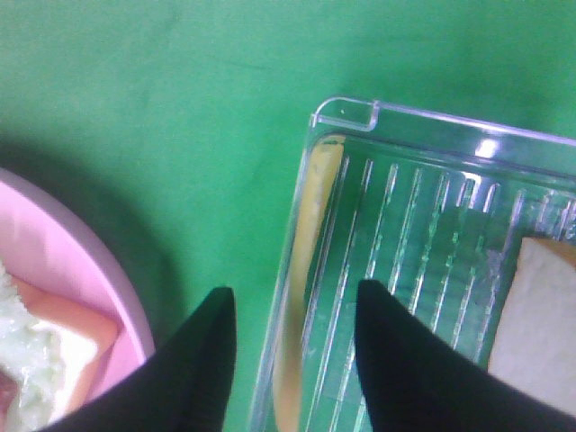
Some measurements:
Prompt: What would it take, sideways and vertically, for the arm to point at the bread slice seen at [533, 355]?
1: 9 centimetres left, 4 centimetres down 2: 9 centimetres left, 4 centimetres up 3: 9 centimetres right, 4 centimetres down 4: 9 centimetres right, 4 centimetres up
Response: 3

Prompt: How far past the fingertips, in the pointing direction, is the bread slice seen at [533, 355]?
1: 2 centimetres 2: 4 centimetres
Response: 2

